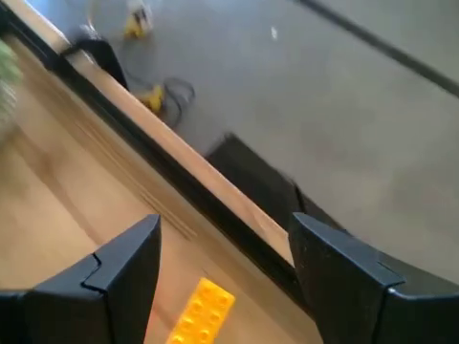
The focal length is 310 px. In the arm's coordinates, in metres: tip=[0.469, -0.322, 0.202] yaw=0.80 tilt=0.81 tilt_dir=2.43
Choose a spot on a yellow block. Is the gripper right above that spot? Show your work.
Yellow block: at (210, 301)
Spot straight below the gripper: (224, 285)
Offset right in the picture ~ -0.012 m
Offset up in the picture ~ -0.015 m
Picture right, in the arm's axes = (cos(yaw), sin(yaw)) = (cos(0.80), sin(0.80)) = (0.697, 0.717)
Picture up, in the arm's axes = (-sin(yaw), cos(yaw)) = (-0.717, 0.697)
Move = offset right * picture right + offset up * picture up = -0.012 * (0.697, 0.717) + (-0.015) * (-0.717, 0.697) = (0.002, -0.019) m
New position = tip + move = (0.469, -0.322) + (0.002, -0.019) = (0.471, -0.341) m
Distance to move = sqrt(0.002**2 + (-0.019)**2) = 0.019 m
Lined up (within 0.02 m)? 0.019 < 0.02, so yes
